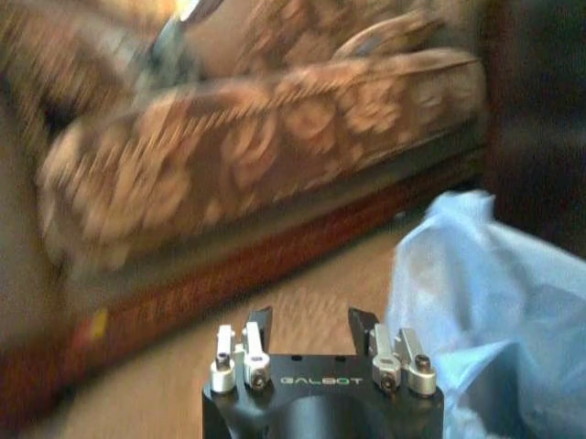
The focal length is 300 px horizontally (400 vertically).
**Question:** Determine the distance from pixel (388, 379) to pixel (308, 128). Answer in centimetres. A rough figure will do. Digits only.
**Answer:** 64

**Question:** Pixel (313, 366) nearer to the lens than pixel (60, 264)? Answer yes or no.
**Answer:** yes

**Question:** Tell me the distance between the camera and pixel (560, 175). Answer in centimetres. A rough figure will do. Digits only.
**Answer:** 56

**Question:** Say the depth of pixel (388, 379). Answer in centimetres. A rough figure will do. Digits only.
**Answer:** 12

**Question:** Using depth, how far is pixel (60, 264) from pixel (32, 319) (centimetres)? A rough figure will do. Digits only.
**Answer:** 10

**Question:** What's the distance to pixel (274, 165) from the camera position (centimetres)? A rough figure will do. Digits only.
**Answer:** 70

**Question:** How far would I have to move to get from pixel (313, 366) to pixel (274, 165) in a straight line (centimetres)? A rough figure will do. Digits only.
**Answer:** 58

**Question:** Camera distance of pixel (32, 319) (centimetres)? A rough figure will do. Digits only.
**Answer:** 58

